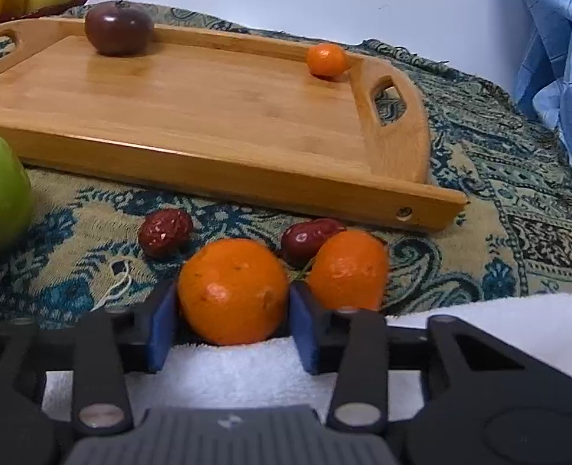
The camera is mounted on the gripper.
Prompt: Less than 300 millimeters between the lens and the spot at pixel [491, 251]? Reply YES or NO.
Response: YES.

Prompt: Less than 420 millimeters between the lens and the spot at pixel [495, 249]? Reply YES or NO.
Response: YES.

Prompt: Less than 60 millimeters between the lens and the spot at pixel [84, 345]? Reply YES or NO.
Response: NO.

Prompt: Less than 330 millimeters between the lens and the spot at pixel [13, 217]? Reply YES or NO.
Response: YES.

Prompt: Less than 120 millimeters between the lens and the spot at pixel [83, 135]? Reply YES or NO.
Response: NO.

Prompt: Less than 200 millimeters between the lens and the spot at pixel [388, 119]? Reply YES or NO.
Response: NO.

